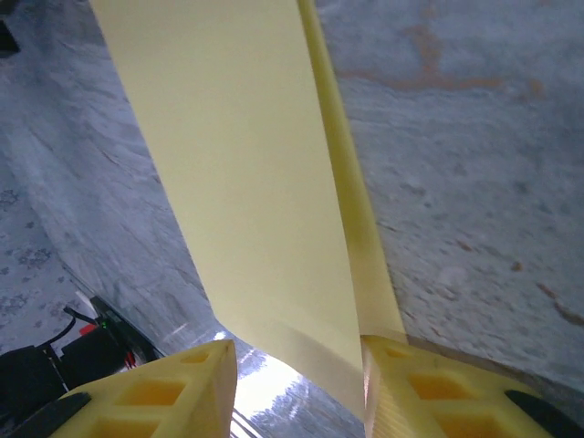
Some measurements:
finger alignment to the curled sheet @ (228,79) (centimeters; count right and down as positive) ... -2, -6
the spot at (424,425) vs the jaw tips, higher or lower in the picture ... lower
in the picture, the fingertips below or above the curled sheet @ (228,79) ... below
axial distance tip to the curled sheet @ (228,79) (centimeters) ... 4
